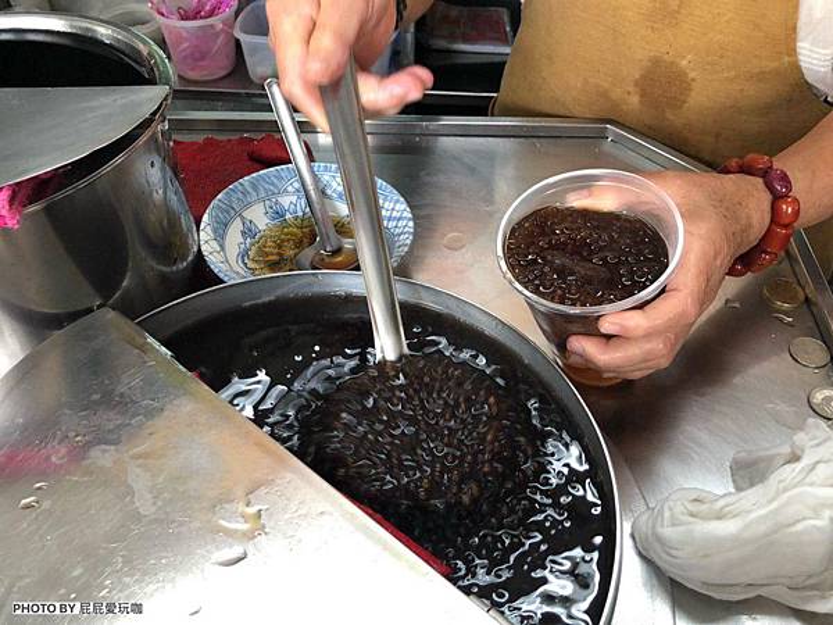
From where the picture was taken, the blue and white ceramic bowl seen at column 281, row 204 is about 75.4 cm away.
The Euclidean distance from the plastic cup seen at column 600, row 200 to the spot at pixel column 463, row 272 measures 12.6 cm.
The plastic cup seen at column 600, row 200 has a depth from the camera of 66.3 cm.
Comparing the spot at pixel column 463, row 272 and the spot at pixel column 354, row 465, the more distant object is the spot at pixel column 463, row 272.
